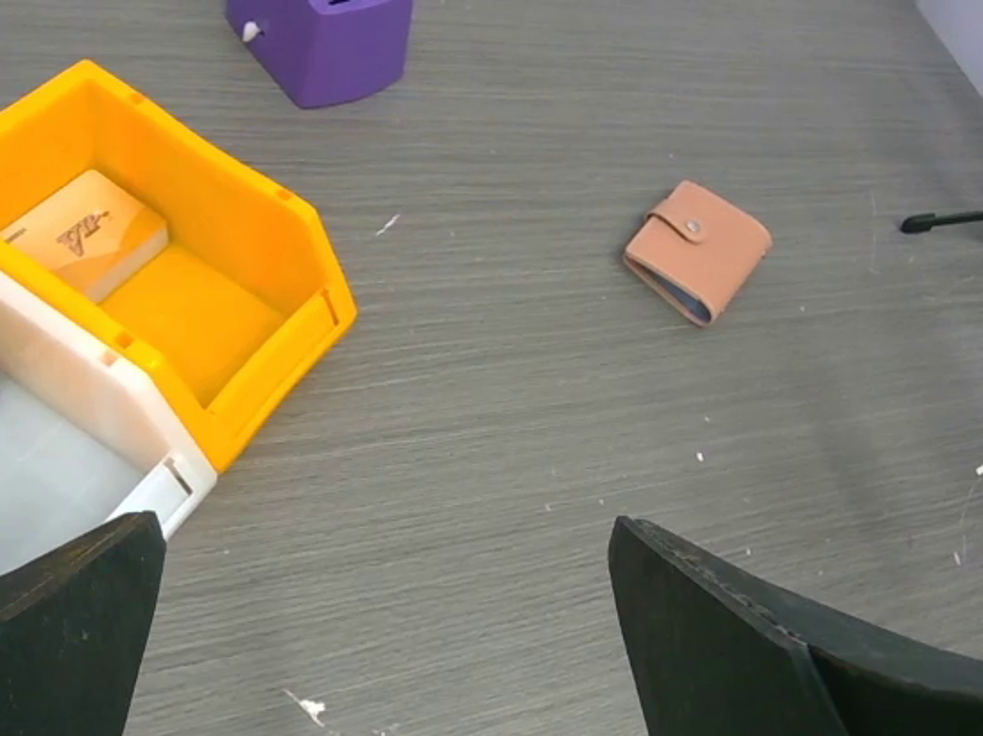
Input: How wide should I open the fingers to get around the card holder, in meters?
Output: 0.08 metres.
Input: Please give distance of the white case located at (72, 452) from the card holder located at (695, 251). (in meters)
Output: 0.41 metres.
